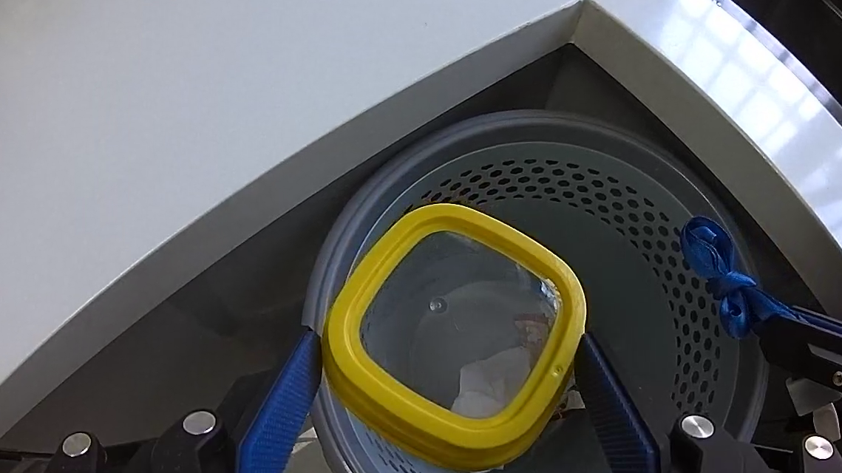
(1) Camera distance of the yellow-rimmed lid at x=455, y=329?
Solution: Its depth is about 12.9 cm.
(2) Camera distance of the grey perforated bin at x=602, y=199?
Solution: Its depth is about 31.4 cm.
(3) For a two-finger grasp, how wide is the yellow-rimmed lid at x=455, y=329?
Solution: Roughly 6.2 cm.
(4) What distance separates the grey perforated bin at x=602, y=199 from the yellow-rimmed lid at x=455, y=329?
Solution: Just about 22.0 cm.
